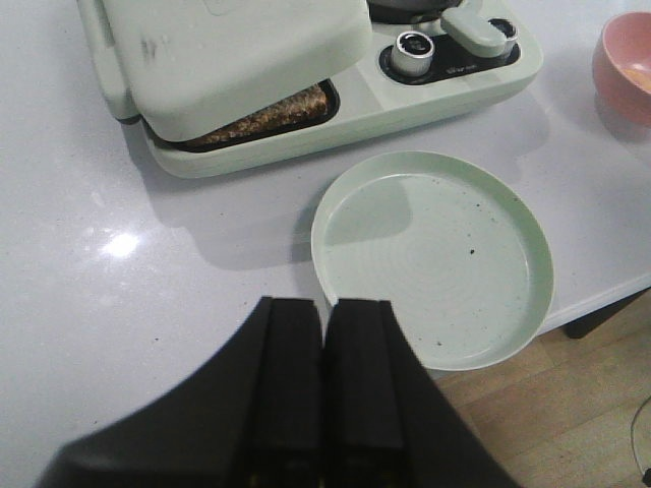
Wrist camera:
distance from camera to the point at (x=514, y=431) ... 108.1 cm
distance from camera to the point at (x=308, y=70) ... 32.6 cm
distance from camera to the point at (x=144, y=206) ... 38.7 cm
distance from camera to the point at (x=227, y=338) ... 34.1 cm
distance from camera to the point at (x=623, y=435) ... 110.0 cm
distance from camera to the point at (x=305, y=90) ... 36.5 cm
